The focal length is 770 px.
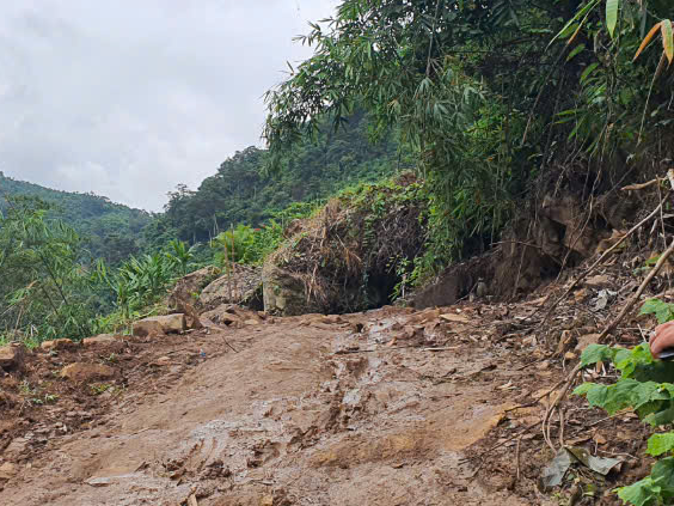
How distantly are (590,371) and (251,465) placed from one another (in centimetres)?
155

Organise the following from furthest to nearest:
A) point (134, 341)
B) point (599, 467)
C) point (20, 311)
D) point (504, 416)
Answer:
point (20, 311)
point (134, 341)
point (504, 416)
point (599, 467)

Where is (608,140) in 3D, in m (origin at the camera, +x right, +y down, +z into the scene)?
(1.84, -0.79, 5.74)

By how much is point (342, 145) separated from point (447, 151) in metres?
18.9

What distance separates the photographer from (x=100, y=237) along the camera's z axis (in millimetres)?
38222

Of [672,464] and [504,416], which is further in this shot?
[504,416]

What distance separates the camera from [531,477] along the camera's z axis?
3039 mm

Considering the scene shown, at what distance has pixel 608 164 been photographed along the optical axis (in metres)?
6.40

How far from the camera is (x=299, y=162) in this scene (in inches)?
1014

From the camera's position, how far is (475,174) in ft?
24.5

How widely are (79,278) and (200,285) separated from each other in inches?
144

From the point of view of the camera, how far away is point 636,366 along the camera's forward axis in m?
2.51

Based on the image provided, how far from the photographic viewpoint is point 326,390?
456 cm

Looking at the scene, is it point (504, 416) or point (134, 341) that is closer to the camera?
point (504, 416)

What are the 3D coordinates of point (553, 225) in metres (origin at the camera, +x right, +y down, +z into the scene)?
(1.87, -0.25, 7.29)

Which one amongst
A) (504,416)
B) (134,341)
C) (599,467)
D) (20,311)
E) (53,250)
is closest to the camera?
(599,467)

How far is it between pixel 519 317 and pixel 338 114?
3378mm

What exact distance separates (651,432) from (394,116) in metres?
4.50

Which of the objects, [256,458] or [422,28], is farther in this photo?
[422,28]

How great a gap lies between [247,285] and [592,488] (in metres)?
8.12

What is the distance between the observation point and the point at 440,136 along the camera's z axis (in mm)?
6874

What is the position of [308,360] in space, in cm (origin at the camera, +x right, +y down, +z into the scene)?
(-21, 73, 531)

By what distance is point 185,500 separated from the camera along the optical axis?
3.25 meters
